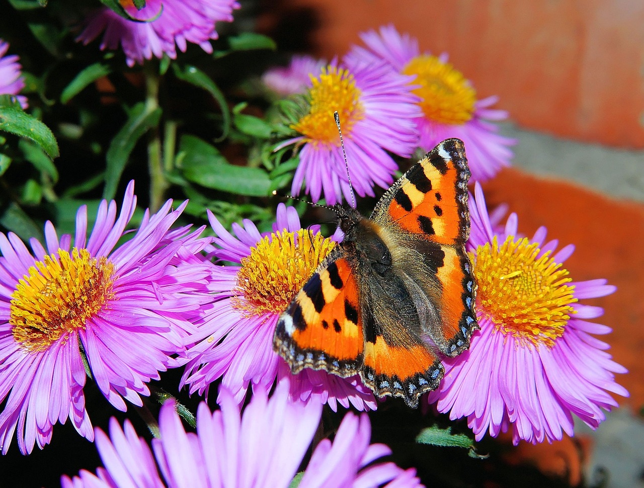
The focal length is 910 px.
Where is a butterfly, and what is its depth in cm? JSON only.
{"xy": [393, 286], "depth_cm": 15.8}
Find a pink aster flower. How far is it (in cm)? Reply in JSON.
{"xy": [528, 340], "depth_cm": 16.3}
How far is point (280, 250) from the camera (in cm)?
15.5
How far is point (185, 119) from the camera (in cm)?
20.2
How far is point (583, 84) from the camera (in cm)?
22.7
